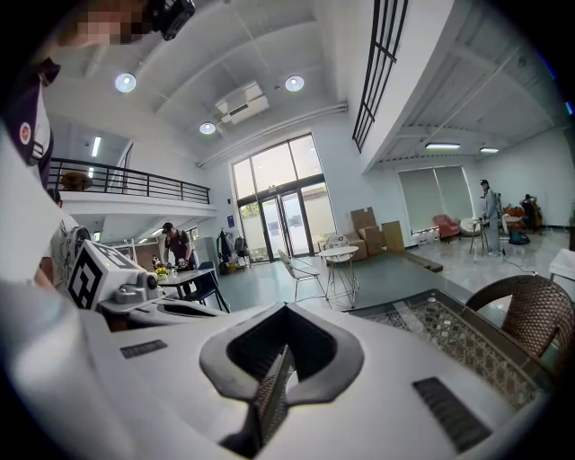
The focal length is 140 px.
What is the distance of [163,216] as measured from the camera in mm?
3169

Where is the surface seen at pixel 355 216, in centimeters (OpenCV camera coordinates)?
(180.0, -49.5, 339.2)

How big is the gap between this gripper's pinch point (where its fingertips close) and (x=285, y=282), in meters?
2.570

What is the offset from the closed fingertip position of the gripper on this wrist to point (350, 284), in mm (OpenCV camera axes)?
(932, 666, 1726)

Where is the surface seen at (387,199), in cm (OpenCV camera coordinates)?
(276.4, -101.3, 320.6)

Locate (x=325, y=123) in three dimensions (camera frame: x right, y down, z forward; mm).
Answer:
(1185, -3517, 3472)

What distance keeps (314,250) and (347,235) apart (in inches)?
43.45

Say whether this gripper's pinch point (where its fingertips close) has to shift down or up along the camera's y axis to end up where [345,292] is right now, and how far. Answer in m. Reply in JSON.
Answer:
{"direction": "down", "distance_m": 0.709}

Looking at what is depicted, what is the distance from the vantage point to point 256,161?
174.03 inches

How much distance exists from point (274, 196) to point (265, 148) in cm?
179.8

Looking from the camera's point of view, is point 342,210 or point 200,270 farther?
point 342,210

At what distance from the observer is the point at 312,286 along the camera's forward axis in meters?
2.128

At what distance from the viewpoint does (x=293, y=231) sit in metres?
4.315

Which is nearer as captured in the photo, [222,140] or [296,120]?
[296,120]

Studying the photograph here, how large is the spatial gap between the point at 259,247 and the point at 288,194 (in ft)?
6.700

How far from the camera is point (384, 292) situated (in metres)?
1.375

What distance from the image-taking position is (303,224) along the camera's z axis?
165.86 inches

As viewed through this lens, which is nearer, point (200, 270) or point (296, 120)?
point (200, 270)

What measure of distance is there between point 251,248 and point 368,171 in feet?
14.675

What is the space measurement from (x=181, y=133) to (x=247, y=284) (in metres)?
5.452

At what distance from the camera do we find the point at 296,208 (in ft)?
13.870

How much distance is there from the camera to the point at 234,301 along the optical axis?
81.43 inches

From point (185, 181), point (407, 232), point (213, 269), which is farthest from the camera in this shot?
point (185, 181)

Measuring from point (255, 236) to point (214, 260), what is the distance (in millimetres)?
1810

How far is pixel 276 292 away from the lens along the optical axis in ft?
7.127

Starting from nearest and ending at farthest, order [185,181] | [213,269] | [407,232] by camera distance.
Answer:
[213,269] → [407,232] → [185,181]

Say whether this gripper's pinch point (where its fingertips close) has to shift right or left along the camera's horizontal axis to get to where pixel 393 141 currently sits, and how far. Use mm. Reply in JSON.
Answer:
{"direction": "right", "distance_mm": 2240}
